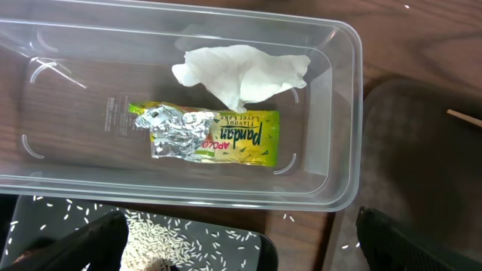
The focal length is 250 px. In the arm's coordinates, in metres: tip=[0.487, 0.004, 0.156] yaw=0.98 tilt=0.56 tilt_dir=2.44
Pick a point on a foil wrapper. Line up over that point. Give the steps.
Foil wrapper: pixel (179, 128)
Where the gripper would land: (234, 197)
Gap right in the image ≈ -0.048 m
Gap up in the image ≈ 0.052 m
Image right, in the arm's axes = (cos(yaw), sin(yaw)) = (cos(0.98), sin(0.98)) = (0.557, 0.830)
Image up, in the arm's axes = (-sin(yaw), cos(yaw)) = (-0.830, 0.557)
Move = gap right × image right + gap up × image up = -0.048 × (0.557, 0.830) + 0.052 × (-0.830, 0.557) = (-0.070, -0.011) m
Target = tip + move = (0.487, 0.004) + (-0.070, -0.011) = (0.417, -0.007) m
Distance to move = √((-0.070)² + (-0.011)²) = 0.071 m
Lined up already (within 0.02 m)? 0.071 ≥ 0.02, so no
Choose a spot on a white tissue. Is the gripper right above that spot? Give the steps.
White tissue: pixel (245, 75)
Where the gripper would land: (234, 197)
Gap right in the image ≈ 0.009 m
Gap up in the image ≈ 0.095 m
Image right, in the arm's axes = (cos(yaw), sin(yaw)) = (cos(0.98), sin(0.98)) = (0.557, 0.830)
Image up, in the arm's axes = (-sin(yaw), cos(yaw)) = (-0.830, 0.557)
Move = gap right × image right + gap up × image up = 0.009 × (0.557, 0.830) + 0.095 × (-0.830, 0.557) = (-0.074, 0.060) m
Target = tip + move = (0.487, 0.004) + (-0.074, 0.060) = (0.413, 0.064) m
Distance to move = √((-0.074)² + 0.060²) = 0.095 m
Lined up (within 0.02 m)? 0.095 ≥ 0.02, so no
